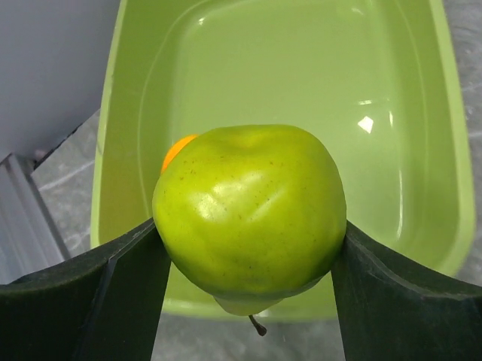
the lime-green tray at 420,113 is the destination; in depth from the camera, the green pear goes farther
The green pear, compared to the lime-green tray at 420,113, appears on the left side in the image.
The vertical direction in the picture that takes the lime-green tray at 420,113 to the green pear is down.
